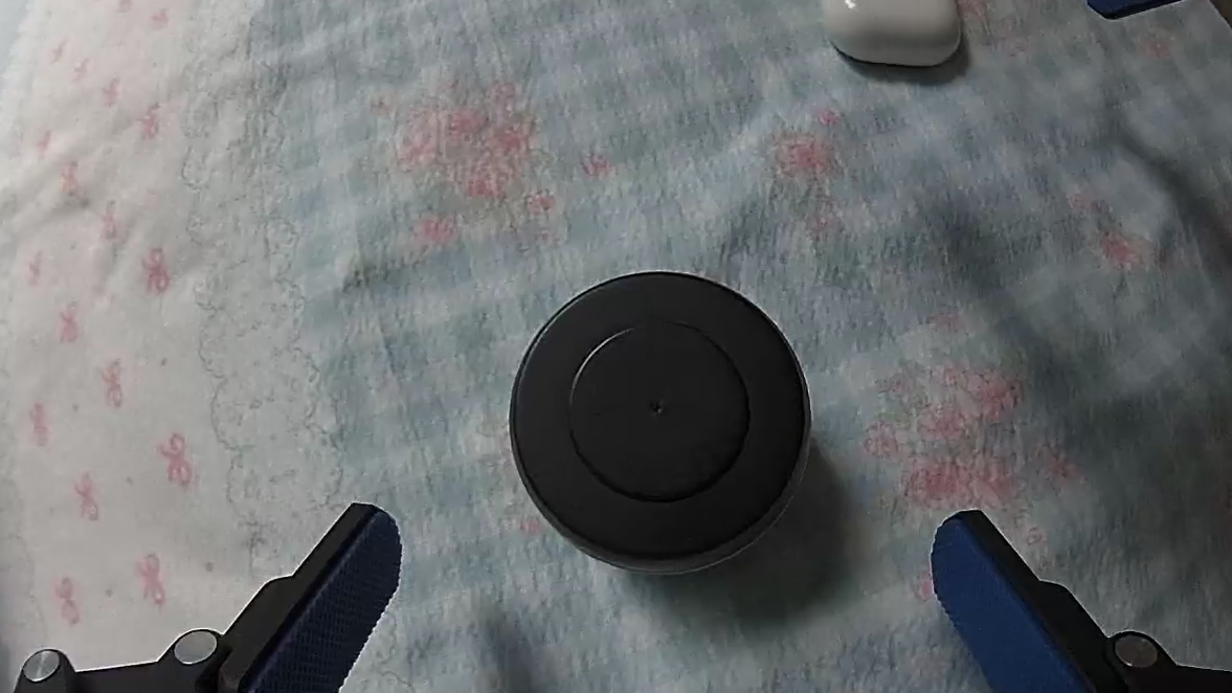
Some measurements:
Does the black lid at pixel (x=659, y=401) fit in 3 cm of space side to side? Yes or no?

no

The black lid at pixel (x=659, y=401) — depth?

10.5 cm

